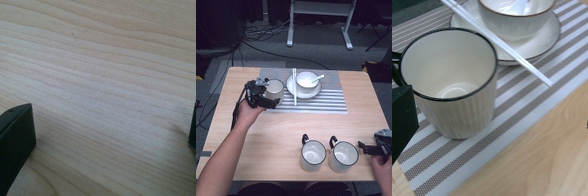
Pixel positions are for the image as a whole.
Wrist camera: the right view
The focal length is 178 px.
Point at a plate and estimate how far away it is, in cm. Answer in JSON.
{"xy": [539, 40], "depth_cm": 30.0}
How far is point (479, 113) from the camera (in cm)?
17.2
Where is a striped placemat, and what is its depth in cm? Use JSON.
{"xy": [580, 45], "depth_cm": 31.0}
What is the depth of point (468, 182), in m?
0.19
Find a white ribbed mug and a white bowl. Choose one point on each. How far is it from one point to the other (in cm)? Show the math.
White ribbed mug: at (453, 101), depth: about 13.7 cm
White bowl: at (514, 15), depth: about 22.9 cm
Gap across the image: about 12.4 cm
Depth gap = 22.9 - 13.7 = 9.2 cm
Total distance = sqrt(gap across the image^2 + depth gap^2) = sqrt(12.4^2 + 9.2^2) = 15.4 cm
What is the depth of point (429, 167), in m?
0.20
